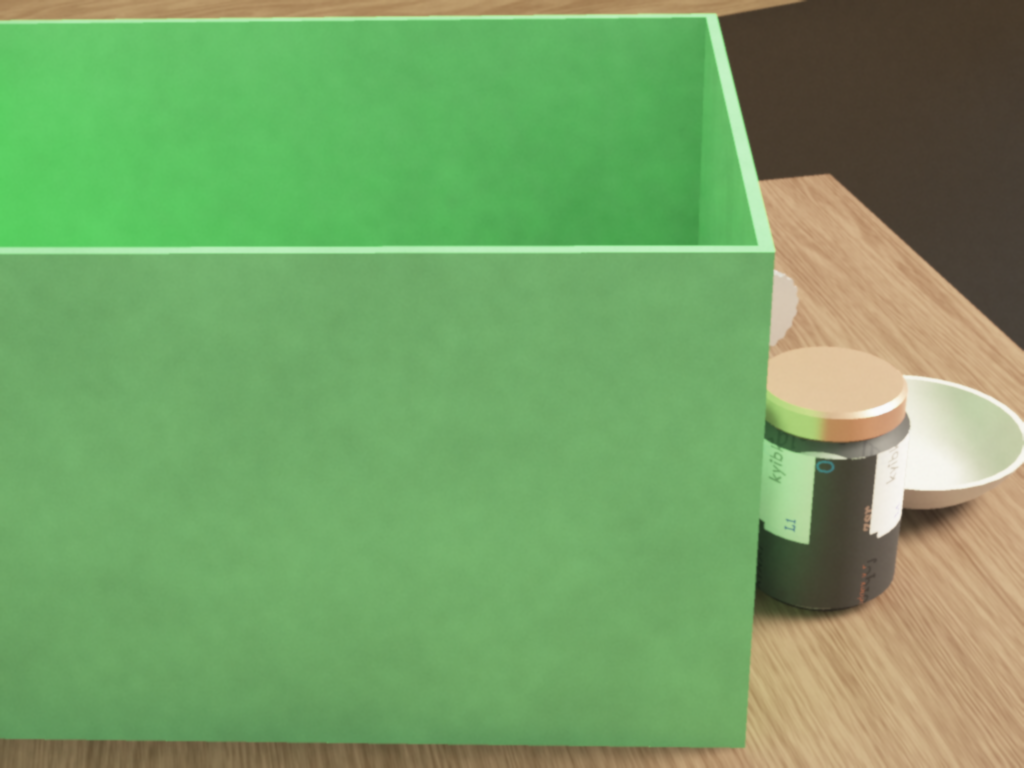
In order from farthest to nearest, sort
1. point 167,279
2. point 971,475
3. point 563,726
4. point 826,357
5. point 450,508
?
point 971,475 → point 826,357 → point 563,726 → point 450,508 → point 167,279

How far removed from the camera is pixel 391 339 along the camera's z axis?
0.576 m

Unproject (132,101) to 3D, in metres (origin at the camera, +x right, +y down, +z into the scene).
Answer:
(-0.199, -0.148, 0.847)

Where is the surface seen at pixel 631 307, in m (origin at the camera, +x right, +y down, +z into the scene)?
(0.042, -0.027, 0.566)

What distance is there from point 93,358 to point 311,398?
0.080 meters

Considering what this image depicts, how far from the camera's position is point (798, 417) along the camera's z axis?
69.2cm

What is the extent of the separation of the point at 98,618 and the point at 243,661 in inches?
2.35

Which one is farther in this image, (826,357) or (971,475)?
(971,475)

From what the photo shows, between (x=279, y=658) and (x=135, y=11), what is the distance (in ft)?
11.526

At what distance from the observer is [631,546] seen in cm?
61.3

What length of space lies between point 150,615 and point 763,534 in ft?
0.896

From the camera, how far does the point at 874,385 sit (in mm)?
708

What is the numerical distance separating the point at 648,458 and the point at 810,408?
0.409 ft

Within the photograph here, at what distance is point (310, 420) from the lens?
0.593 meters

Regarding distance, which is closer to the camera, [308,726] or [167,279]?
[167,279]

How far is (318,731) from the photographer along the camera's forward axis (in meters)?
0.663

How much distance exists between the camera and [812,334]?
0.986m

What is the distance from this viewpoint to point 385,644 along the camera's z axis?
2.101 feet

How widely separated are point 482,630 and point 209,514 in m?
0.116

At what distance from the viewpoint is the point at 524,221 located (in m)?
0.870

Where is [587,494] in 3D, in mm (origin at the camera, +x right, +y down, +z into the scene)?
(28, 41, 603)

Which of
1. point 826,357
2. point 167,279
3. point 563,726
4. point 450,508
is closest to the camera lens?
point 167,279

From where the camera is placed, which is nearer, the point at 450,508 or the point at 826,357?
the point at 450,508
